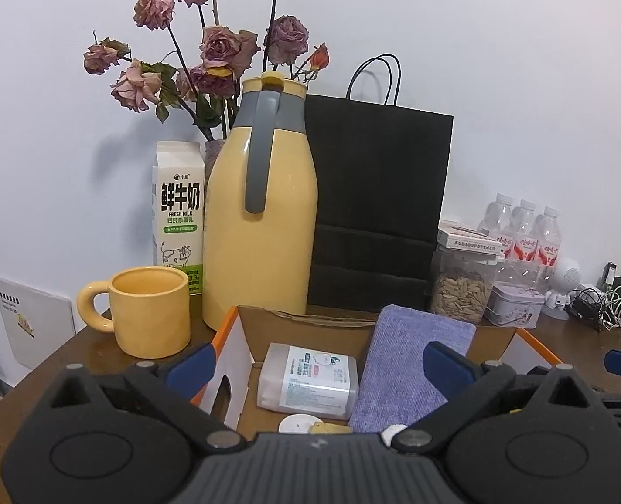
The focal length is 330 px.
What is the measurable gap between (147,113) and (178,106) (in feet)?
0.70

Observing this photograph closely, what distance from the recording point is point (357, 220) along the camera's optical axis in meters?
0.49

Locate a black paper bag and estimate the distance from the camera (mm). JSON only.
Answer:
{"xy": [377, 200], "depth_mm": 480}

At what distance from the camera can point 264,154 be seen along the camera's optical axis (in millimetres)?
296

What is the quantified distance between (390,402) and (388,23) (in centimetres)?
62.6

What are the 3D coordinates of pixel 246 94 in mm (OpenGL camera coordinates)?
(-75, 183, -343)

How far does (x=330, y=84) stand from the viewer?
1.770ft

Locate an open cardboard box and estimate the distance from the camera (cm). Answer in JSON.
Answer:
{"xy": [366, 326], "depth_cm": 31.6}

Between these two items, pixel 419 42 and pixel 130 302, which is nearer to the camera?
pixel 130 302

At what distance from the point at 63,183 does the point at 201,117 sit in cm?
46.6

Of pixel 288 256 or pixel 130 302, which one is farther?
pixel 288 256

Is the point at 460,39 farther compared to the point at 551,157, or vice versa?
the point at 551,157

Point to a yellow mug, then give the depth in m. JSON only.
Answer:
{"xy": [150, 311], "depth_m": 0.298}

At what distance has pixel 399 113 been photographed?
44.7cm

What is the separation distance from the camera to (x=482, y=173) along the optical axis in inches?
22.08

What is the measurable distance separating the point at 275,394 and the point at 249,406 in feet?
0.12

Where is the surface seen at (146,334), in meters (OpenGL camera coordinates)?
(-0.172, -0.085, -0.302)

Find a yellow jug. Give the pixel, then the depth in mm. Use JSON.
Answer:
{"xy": [259, 230], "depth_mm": 346}

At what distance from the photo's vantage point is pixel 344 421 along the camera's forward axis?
0.823 ft

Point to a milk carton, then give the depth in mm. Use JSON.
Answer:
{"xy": [178, 211], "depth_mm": 440}

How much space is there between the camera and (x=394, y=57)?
0.51 meters

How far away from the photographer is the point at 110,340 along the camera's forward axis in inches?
12.84
